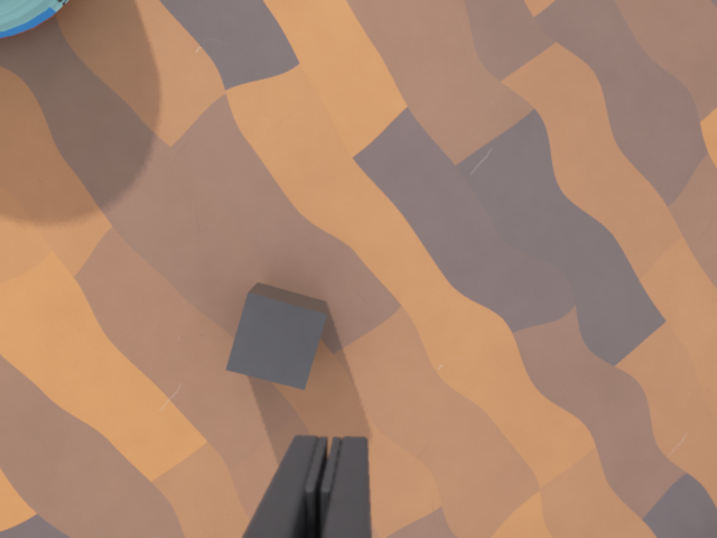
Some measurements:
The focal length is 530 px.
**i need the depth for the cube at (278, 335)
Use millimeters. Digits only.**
180

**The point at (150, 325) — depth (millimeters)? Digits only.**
204

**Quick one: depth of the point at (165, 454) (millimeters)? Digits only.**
209

